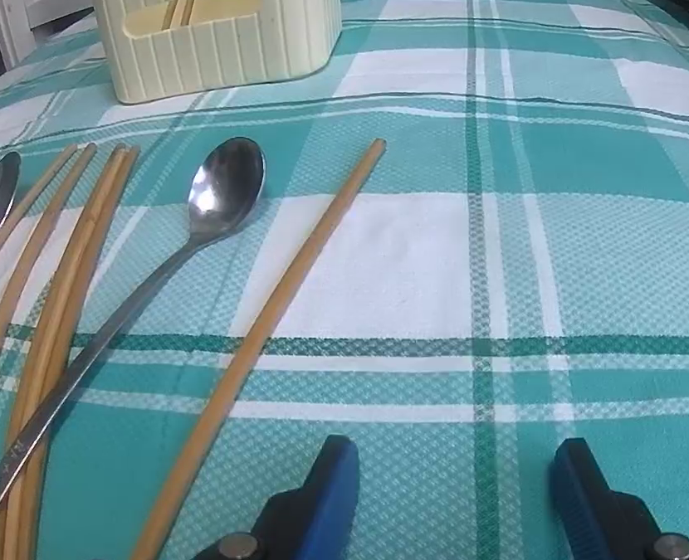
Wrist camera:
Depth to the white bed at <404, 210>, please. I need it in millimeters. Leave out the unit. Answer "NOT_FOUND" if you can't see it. NOT_FOUND
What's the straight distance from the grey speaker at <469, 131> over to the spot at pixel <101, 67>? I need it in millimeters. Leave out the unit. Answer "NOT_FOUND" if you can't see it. NOT_FOUND
What's the depth to the spot at pixel <265, 79>? I need it in millimeters. Leave out the unit. 307
